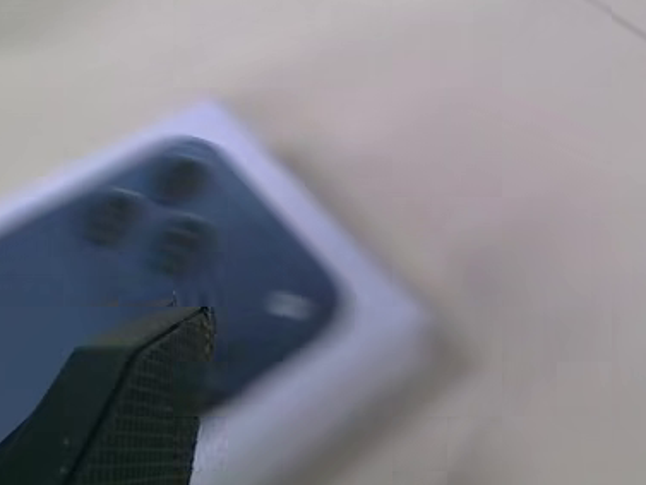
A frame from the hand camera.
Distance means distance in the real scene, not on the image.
pixel 398,179 / pixel 477,473 distance	4 inches.
farther item, pixel 477,473 vs pixel 353,299	Pixel 353,299.
depth of pixel 179,191	7 inches.
pixel 295,389 observed depth	6 inches.
sensor-to-pixel 77,220 distance	7 inches.
pixel 398,179 camera depth	8 inches.
